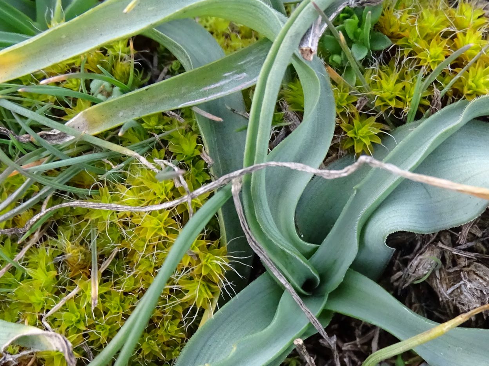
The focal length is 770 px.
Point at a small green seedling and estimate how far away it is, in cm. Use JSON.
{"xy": [355, 36], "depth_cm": 15.3}
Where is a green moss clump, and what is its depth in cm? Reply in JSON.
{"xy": [99, 242], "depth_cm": 15.7}
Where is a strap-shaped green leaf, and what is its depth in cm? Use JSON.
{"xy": [122, 27], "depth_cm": 13.9}
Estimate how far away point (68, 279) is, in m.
0.157
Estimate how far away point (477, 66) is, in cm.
15.3
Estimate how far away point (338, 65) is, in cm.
15.7
